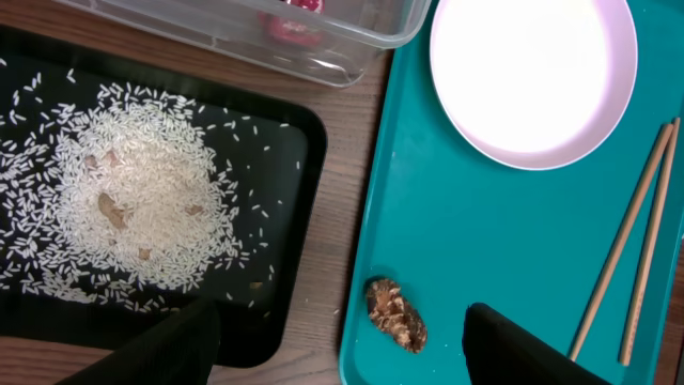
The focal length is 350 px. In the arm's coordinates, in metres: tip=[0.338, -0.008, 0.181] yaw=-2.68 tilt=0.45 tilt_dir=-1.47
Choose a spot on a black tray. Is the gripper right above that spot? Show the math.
Black tray: pixel (46, 319)
Where the gripper would land: (303, 229)
Offset right in the image ~ -0.182 m
Offset up in the image ~ -0.063 m
Image right, in the arm's axes = (cos(yaw), sin(yaw)) = (cos(-2.68), sin(-2.68)) = (-0.895, -0.445)
Image up, in the arm's axes = (-sin(yaw), cos(yaw)) = (0.445, -0.895)
Move = offset right * image right + offset up * image up = -0.182 * (-0.895, -0.445) + (-0.063) * (0.445, -0.895) = (0.135, 0.137) m
Goal = tip + move = (0.338, -0.008) + (0.135, 0.137) = (0.473, 0.129) m
Distance to move = sqrt(0.135**2 + 0.137**2) = 0.192 m
Lined up (within 0.02 m)? 0.192 >= 0.02, so no
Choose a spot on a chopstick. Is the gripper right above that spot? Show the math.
Chopstick: pixel (666, 170)
Where the gripper would land: (303, 229)
Offset right in the image ~ 0.341 m
Offset up in the image ~ 0.050 m
Image right, in the arm's axes = (cos(yaw), sin(yaw)) = (cos(-2.68), sin(-2.68)) = (-0.895, -0.445)
Image up, in the arm's axes = (-sin(yaw), cos(yaw)) = (0.445, -0.895)
Move = offset right * image right + offset up * image up = 0.341 * (-0.895, -0.445) + 0.050 * (0.445, -0.895) = (-0.283, -0.196) m
Goal = tip + move = (0.338, -0.008) + (-0.283, -0.196) = (0.055, -0.204) m
Distance to move = sqrt((-0.283)**2 + (-0.196)**2) = 0.344 m
Lined up (within 0.02 m)? 0.344 >= 0.02, so no
